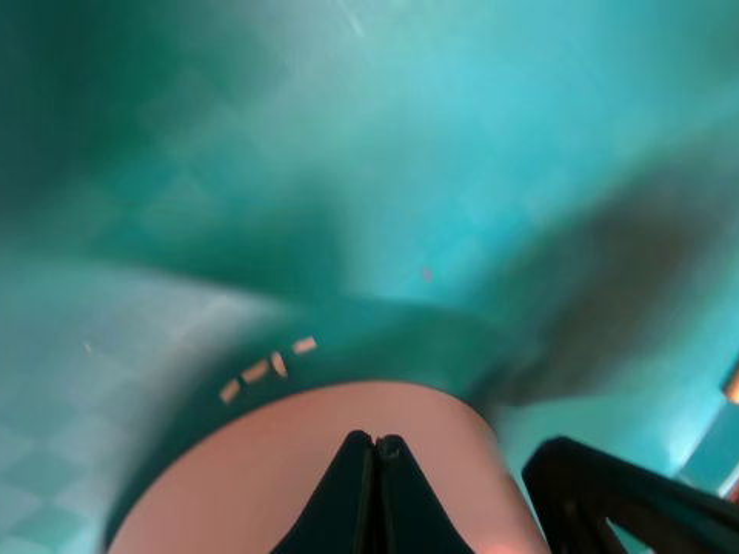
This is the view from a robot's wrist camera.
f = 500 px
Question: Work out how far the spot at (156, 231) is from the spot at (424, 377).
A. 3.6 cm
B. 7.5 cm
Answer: B

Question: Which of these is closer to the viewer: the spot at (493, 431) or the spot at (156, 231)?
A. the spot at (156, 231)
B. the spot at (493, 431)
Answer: A

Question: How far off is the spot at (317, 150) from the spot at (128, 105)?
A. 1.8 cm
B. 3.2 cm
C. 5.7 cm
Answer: B

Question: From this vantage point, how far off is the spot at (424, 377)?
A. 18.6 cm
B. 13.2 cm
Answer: B

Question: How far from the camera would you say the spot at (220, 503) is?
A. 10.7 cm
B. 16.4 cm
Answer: A

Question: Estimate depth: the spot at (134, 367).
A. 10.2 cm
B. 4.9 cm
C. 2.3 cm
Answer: A

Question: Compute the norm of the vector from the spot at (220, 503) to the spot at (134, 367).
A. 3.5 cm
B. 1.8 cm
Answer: A

